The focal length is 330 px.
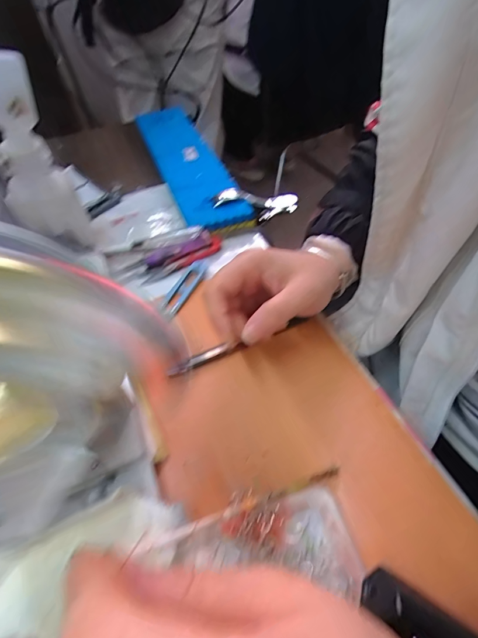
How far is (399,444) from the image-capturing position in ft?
0.812

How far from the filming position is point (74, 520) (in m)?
0.209

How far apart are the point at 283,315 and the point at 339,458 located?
0.110 meters

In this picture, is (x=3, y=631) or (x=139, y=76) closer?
(x=3, y=631)

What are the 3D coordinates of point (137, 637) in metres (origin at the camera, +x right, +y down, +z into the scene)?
(-0.021, 0.067, 0.070)

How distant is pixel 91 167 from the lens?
58.9 centimetres

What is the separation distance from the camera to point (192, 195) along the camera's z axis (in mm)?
422

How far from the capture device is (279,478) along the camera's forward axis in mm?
233

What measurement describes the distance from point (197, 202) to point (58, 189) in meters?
0.152

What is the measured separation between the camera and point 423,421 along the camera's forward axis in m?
0.274

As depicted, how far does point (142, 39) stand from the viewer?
0.801 metres

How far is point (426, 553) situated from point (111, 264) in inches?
14.45

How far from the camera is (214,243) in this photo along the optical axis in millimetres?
384

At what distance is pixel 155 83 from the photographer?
0.939 metres

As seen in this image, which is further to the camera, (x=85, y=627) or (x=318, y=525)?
(x=318, y=525)

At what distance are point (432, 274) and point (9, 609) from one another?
0.312 metres

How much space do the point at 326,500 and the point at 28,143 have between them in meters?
0.385

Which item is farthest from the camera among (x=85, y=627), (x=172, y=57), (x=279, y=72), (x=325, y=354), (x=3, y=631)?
(x=279, y=72)

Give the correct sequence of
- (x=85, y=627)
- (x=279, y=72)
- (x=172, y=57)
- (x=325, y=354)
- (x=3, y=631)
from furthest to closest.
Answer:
(x=279, y=72) → (x=172, y=57) → (x=325, y=354) → (x=3, y=631) → (x=85, y=627)

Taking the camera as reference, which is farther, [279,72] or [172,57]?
[279,72]

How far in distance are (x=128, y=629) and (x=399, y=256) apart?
0.262m

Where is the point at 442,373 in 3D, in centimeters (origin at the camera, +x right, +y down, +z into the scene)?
(14.8, 3.9, 24.3)

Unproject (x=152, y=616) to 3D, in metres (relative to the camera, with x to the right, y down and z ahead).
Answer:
(-0.019, 0.066, 0.075)
